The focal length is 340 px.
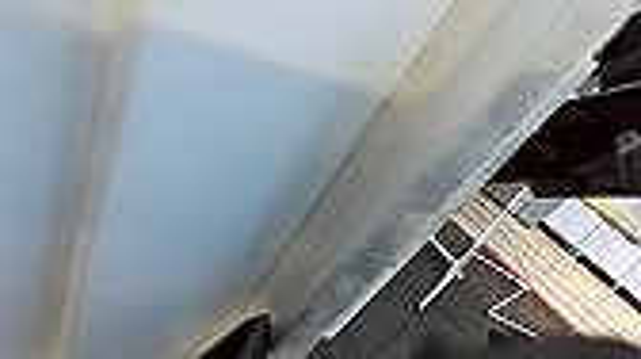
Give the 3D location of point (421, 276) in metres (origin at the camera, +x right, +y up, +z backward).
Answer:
(0.595, -0.496, -1.927)

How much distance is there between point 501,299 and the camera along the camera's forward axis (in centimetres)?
212.6

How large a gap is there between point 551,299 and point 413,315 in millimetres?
1366

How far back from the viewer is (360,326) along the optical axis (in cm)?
147.7

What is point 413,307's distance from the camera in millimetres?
1713

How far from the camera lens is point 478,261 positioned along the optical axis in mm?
2351

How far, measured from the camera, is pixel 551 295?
2409 mm

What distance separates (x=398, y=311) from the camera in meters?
1.65

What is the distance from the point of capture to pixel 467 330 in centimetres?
175.8

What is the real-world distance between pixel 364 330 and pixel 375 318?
0.10m

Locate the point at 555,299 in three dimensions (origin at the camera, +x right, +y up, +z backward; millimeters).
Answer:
(1684, -782, -2395)

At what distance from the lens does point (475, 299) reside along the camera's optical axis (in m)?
2.00

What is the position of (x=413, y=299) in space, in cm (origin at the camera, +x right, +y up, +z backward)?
(50.4, -57.1, -175.8)

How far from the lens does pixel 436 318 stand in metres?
1.72

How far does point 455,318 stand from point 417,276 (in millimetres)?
280
